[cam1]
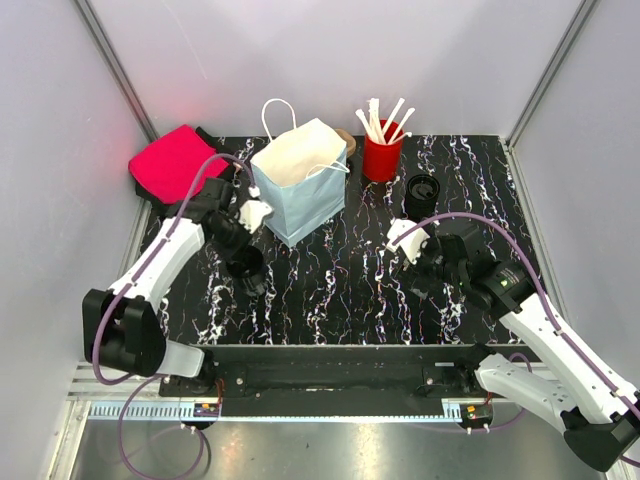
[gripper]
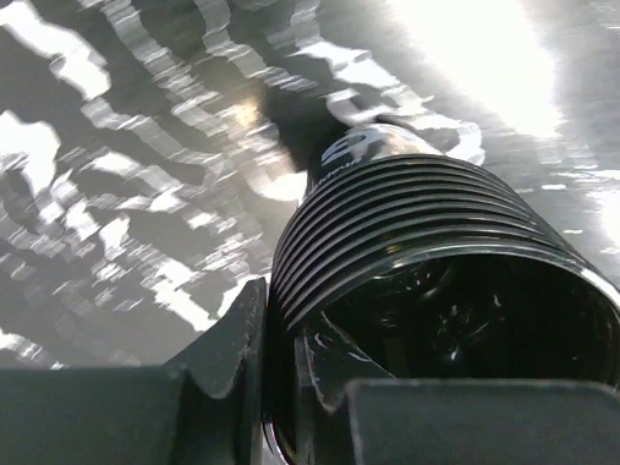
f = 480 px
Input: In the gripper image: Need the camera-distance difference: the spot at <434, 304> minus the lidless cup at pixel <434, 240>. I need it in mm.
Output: ~65 millimetres
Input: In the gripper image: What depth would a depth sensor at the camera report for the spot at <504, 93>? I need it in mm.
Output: ~225 millimetres
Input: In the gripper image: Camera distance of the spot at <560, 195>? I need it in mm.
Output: ~249 millimetres
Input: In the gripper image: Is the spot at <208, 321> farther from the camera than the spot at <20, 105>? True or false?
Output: true
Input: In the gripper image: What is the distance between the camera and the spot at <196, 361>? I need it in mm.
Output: ~82 millimetres
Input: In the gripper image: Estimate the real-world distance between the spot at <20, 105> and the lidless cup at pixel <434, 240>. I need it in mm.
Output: ~215 millimetres
